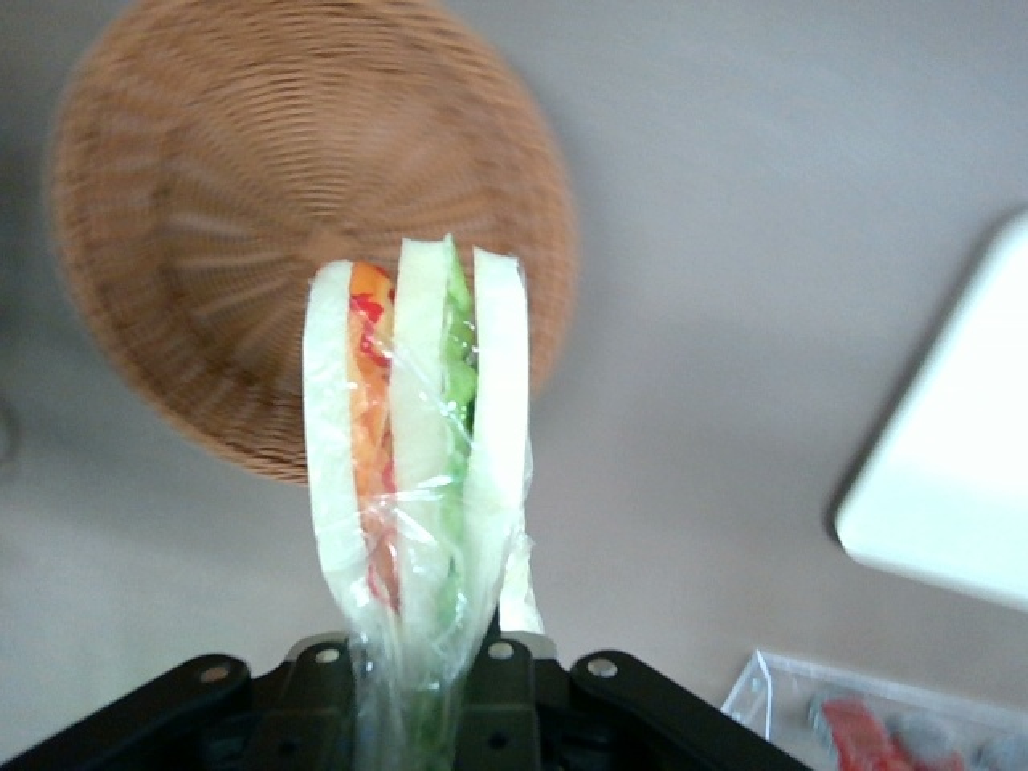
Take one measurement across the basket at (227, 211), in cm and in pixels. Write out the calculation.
Real size ≈ 28.7 cm
Opposite edges: (58, 241), (575, 241)
Size in the image = 575 - 58 = 517 px
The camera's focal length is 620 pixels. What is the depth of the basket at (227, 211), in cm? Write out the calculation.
Distance = focal length * real size / size in the image = 620 * 28.7 / 517 = 34.4 cm
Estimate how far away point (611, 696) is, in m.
0.101
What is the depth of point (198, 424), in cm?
38.1
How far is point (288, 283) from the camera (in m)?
0.397
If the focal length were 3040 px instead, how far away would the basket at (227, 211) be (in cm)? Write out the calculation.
Distance = focal length * real size / size in the image = 3040 * 28.7 / 517 = 168.8 cm
